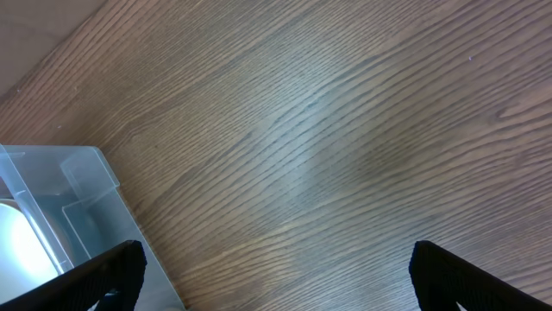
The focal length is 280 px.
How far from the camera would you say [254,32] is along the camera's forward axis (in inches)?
13.14

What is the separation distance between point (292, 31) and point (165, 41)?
16.7cm

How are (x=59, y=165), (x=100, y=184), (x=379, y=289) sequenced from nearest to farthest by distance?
(x=379, y=289) → (x=59, y=165) → (x=100, y=184)

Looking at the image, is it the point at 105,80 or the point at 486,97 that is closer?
the point at 486,97

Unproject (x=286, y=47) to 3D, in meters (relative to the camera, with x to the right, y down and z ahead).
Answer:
(0.016, -0.125, 0.328)

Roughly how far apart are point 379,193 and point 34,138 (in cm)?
51.1

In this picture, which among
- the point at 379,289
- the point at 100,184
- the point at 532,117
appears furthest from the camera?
the point at 100,184

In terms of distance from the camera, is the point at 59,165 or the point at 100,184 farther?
the point at 100,184

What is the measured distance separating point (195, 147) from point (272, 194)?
0.12 meters

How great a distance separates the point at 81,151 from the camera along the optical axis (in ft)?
1.32

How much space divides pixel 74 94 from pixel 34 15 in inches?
4.15

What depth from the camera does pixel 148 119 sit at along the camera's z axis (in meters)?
0.38

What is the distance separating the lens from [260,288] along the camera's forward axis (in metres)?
0.37

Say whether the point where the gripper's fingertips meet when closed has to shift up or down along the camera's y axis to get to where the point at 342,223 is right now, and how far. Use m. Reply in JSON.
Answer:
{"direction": "down", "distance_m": 0.048}

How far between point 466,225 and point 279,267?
223 millimetres

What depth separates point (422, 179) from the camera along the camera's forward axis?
1.022ft

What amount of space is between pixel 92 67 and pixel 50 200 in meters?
0.19

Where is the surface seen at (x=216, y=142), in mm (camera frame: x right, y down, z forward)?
(-73, -16, 362)

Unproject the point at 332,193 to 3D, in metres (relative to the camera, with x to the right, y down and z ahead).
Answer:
(0.071, 0.047, 0.337)

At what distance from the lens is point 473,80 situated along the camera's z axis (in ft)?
0.95

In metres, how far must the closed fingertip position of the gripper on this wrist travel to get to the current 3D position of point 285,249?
0.28

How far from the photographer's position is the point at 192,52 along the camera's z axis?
0.35 m

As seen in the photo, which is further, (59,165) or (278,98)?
(59,165)

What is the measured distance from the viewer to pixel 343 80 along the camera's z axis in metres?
0.32

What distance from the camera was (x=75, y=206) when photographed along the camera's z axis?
0.38m

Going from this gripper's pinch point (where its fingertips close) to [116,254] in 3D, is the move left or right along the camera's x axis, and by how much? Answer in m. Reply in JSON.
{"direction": "left", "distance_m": 0.045}

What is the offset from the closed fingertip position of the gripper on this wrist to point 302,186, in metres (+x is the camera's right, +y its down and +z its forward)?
(0.035, 0.004, 0.249)
